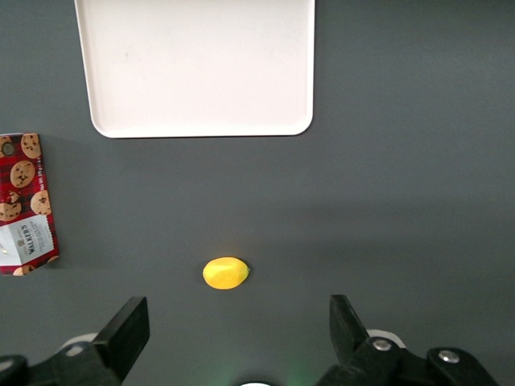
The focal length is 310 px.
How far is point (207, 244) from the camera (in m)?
0.591
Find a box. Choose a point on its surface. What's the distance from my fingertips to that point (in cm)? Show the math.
Where the fingertips would meet: at (236, 297), depth ≈ 16.3 cm
Box: at (25, 206), depth ≈ 54.2 cm
Forward = object depth - fingertip depth = 54.2 - 16.3 = 37.9 cm
Right of the fingertips ≈ -39.8 cm
Down from the fingertips ≈ -3.7 cm
Distance = √(forward² + right² + down²) = √(37.9² + (-39.8)² + (-3.7)²) = 55.1 cm
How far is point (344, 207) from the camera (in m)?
0.563
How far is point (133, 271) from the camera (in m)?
0.612
